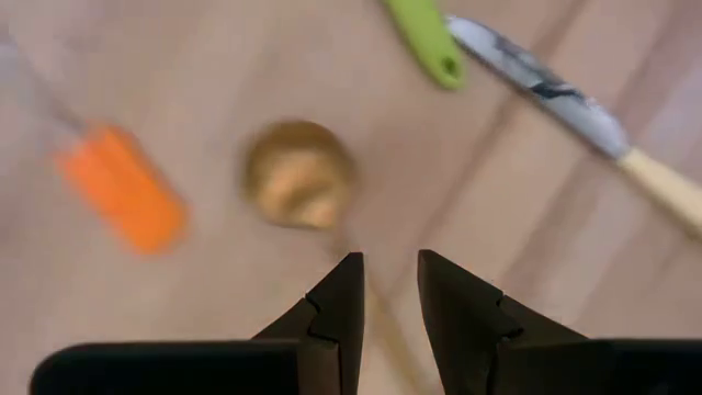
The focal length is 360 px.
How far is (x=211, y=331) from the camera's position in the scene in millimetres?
174

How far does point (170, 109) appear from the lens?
161 mm

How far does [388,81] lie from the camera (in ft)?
0.542

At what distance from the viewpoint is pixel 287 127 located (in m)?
0.165

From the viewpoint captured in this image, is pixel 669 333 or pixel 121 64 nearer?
pixel 121 64

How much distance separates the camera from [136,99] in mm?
160

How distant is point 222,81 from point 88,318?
0.431 feet

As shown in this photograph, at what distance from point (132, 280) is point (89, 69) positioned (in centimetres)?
9.9

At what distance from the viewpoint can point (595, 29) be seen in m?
0.167

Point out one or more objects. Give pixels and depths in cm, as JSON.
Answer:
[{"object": "pale-handled knife", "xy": [580, 110], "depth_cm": 17.1}, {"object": "orange spatula", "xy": [121, 203], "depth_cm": 16.1}]

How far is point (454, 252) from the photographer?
17.6 cm

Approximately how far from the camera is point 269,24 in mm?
160

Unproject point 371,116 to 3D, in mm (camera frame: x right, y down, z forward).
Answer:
(8, -39, 167)

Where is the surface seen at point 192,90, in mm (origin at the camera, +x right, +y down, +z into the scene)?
(-74, -50, 161)

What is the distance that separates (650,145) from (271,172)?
18.7 cm

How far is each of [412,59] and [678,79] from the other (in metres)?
0.131

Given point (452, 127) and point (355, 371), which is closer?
point (355, 371)

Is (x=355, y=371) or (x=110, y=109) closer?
(x=355, y=371)
